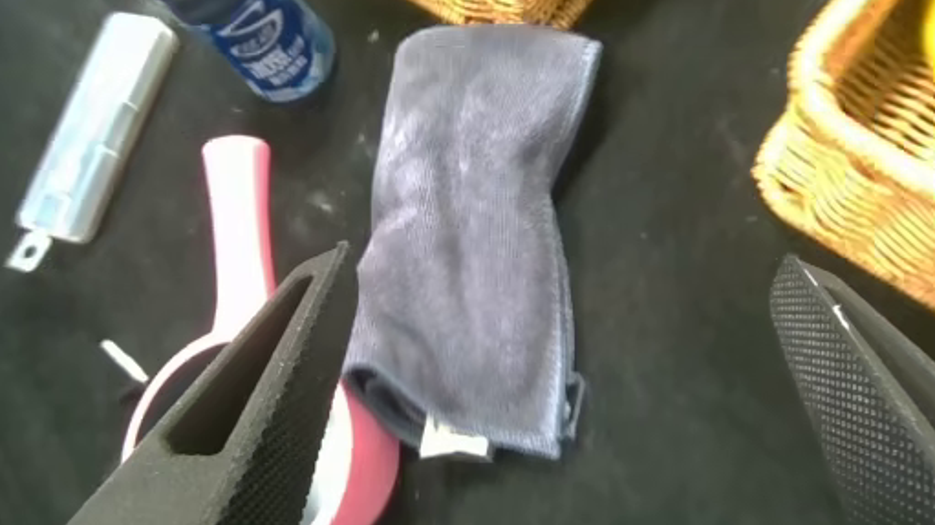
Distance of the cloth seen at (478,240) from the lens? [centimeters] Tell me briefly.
Seen from the camera, the cloth seen at (478,240) lies at a depth of 23.4 cm.
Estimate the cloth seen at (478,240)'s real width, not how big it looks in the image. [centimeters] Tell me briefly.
The cloth seen at (478,240) is roughly 7.9 cm across.
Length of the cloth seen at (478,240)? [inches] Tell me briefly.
Physically, the cloth seen at (478,240) is about 7.1 in in length.
